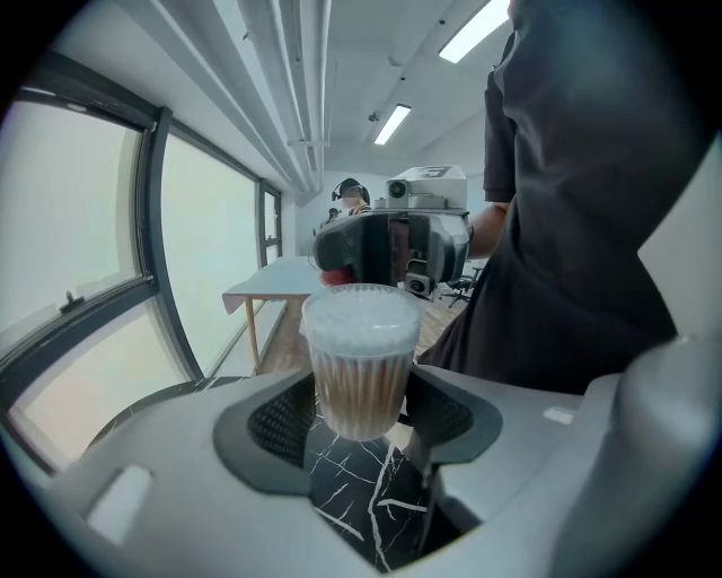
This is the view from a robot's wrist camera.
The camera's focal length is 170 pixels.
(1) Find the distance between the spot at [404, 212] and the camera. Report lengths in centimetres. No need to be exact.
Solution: 17 cm
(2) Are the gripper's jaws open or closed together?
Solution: The jaws are open, with a gap between them.
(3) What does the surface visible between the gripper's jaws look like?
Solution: It is a black, marble-like surface with white veins.
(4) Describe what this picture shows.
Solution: A fisheye view shows a ribbed, see-through container between two dark gripper jaws, with a person in dark clothing holding another device in a bright room with windows.
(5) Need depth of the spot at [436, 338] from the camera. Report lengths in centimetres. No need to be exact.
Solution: 179 cm
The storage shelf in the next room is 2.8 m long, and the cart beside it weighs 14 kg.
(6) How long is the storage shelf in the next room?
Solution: The storage shelf is 2.8 m long.
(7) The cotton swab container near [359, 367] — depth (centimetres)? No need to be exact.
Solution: 8 cm
